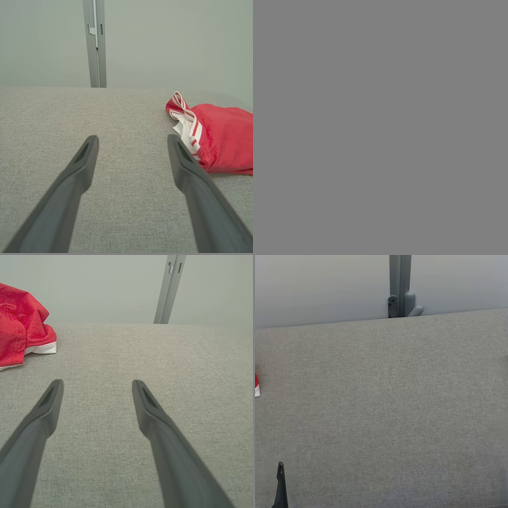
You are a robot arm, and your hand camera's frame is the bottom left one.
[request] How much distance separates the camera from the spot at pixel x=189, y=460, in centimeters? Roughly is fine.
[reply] The spot at pixel x=189, y=460 sits about 7 centimeters away.
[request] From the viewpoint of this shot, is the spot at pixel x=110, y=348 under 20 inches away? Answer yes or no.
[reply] Yes.
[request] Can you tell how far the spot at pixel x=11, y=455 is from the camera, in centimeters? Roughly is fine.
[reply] Depth: 6 centimeters.
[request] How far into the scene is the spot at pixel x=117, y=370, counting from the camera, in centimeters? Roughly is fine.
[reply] Roughly 28 centimeters.
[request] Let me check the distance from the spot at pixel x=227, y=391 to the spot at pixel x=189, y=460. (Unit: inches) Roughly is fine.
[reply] Estimated: 9 inches.
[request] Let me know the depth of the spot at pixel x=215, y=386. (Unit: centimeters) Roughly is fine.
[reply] Close to 28 centimeters.
